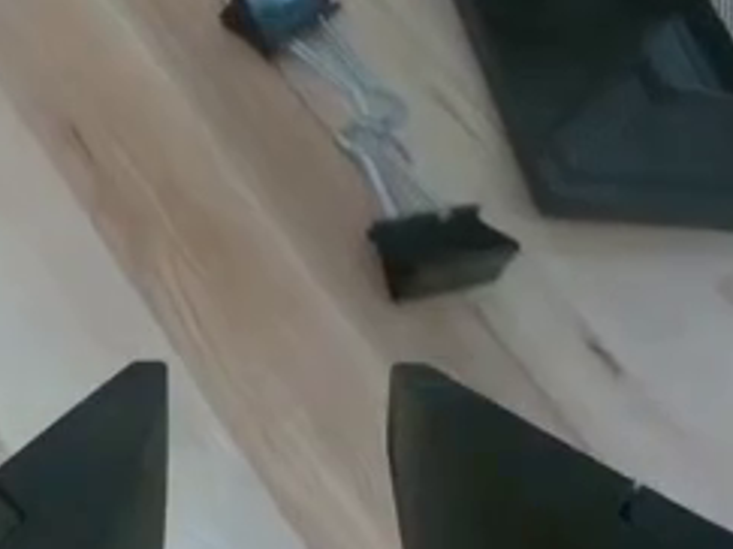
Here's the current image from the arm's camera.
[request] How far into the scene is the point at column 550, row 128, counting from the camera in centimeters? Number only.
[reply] 28.4
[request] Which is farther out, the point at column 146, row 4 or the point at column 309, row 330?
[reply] point at column 146, row 4
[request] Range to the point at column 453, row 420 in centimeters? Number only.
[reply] 9.3
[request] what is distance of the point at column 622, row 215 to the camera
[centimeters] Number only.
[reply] 29.9
